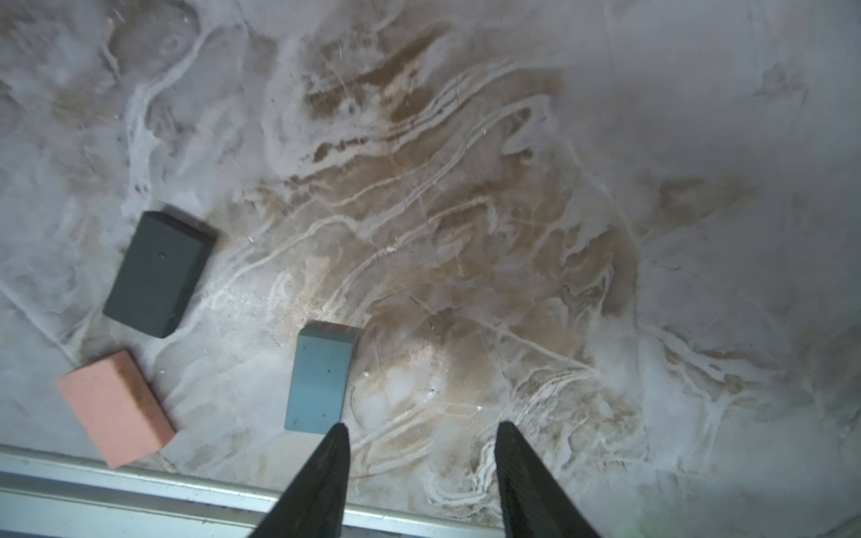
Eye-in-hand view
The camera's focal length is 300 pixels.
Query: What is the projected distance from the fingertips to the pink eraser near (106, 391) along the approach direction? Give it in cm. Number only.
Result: 2.9
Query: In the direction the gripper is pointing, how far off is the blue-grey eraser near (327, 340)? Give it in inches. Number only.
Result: 1.7
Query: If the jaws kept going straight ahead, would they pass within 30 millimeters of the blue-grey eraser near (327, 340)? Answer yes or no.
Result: No.
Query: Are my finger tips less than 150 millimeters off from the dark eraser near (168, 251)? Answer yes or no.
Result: Yes.
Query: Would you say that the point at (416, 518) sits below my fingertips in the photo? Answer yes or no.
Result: Yes.
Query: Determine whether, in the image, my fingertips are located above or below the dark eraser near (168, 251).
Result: Below.
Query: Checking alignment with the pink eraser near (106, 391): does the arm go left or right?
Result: left
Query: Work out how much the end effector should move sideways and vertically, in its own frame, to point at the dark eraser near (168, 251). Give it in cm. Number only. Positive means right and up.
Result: -10.4, 3.9
